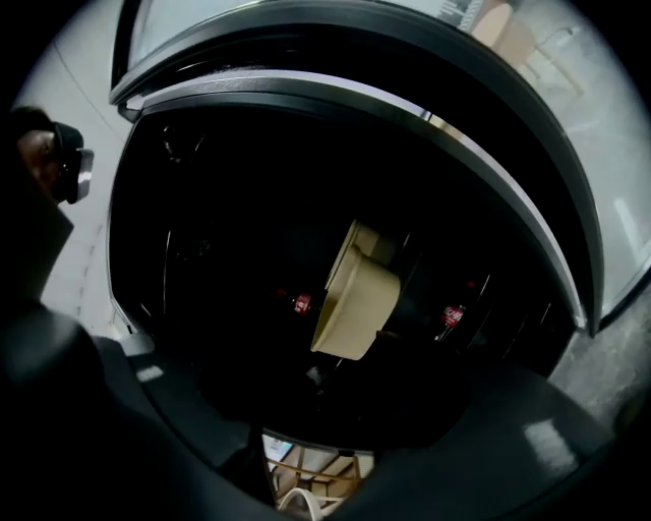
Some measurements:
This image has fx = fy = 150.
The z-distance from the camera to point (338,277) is 29.0 centimeters.
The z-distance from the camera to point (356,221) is 29.7 centimeters.
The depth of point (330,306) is 24.5 centimeters.
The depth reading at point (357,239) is 29.2 centimeters.
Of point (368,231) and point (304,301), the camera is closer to point (368,231).
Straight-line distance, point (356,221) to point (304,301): 22.3 centimeters.
